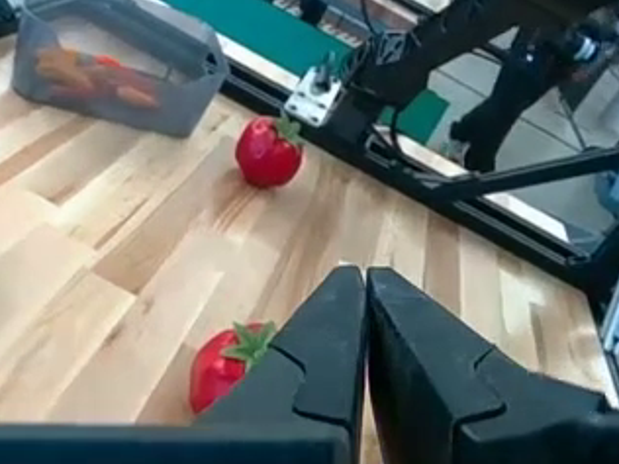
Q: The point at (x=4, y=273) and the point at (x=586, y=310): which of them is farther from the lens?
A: The point at (x=586, y=310) lies farther out.
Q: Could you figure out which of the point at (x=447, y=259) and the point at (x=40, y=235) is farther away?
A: Looks like the point at (x=447, y=259).
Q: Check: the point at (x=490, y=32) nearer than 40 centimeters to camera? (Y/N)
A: N
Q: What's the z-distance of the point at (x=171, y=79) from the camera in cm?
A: Around 71.1 centimeters.
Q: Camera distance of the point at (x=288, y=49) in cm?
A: 168.0 centimeters.
